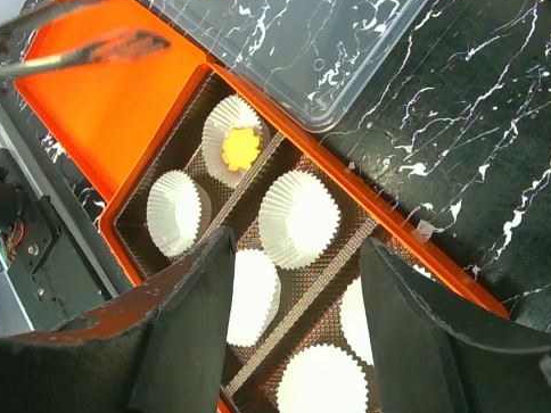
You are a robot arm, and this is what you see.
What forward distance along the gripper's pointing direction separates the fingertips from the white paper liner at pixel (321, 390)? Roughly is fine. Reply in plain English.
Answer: Estimated 16 mm.
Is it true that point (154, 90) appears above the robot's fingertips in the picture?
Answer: Yes.
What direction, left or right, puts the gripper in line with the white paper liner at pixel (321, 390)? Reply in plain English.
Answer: Right.
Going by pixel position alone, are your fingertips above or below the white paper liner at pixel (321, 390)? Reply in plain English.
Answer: In the shot, the fingertips are above the white paper liner at pixel (321, 390).
